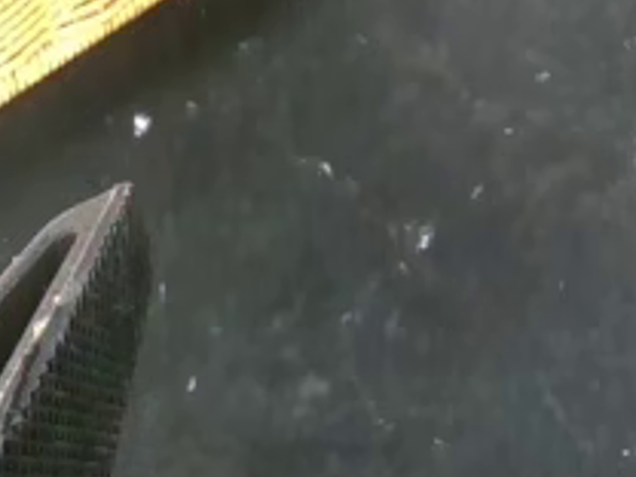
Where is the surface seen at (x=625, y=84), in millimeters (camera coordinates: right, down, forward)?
(100, -50, 312)

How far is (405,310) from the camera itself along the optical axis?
0.287 m

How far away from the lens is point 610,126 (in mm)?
307

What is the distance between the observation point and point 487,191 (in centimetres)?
30.0

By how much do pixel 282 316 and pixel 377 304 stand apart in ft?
0.090

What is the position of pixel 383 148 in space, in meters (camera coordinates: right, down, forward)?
(0.021, -0.028, 0.305)

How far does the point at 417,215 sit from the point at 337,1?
77 millimetres

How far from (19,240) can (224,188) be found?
6.0 centimetres

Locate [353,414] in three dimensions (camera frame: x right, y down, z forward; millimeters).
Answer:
(11, 49, 278)

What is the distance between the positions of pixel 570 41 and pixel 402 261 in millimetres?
95

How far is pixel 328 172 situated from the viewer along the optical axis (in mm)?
302

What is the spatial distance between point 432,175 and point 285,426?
0.087 m

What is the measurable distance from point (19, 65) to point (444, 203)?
0.131 m

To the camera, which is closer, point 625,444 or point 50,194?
point 625,444

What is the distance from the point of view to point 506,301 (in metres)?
0.288

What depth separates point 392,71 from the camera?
0.313 metres

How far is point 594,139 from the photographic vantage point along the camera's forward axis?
305 millimetres

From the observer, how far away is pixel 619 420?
27.6 centimetres

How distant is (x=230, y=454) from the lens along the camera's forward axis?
0.901ft
